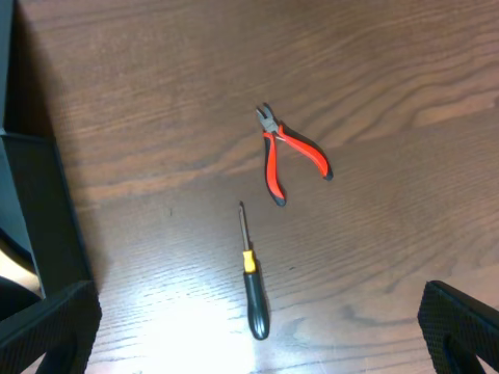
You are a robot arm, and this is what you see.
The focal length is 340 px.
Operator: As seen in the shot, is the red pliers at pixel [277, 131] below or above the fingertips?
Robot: The red pliers at pixel [277, 131] appears above the fingertips in the shot.
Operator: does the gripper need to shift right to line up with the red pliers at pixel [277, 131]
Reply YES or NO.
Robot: YES.
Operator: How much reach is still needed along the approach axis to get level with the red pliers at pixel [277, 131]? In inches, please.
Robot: Approximately 11.2 in.
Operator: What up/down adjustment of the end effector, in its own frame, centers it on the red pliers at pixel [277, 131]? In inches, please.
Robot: You'd move 1.1 in down.
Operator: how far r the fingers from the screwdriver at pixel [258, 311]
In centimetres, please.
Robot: Something like 29.3 cm.
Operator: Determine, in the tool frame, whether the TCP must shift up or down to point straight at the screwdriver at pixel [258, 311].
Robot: You'd move down.
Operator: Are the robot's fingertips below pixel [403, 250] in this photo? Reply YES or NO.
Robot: YES.
